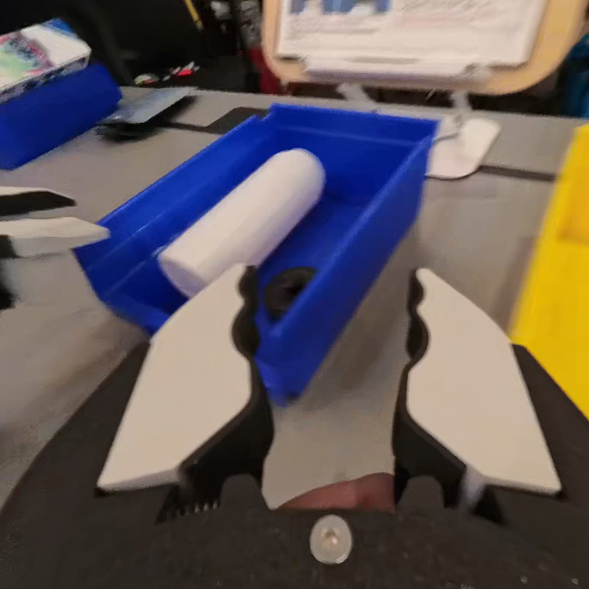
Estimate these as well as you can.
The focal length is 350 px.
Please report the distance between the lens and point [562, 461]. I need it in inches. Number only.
2.3
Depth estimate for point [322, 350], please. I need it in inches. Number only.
11.0
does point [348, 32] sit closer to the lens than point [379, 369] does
no
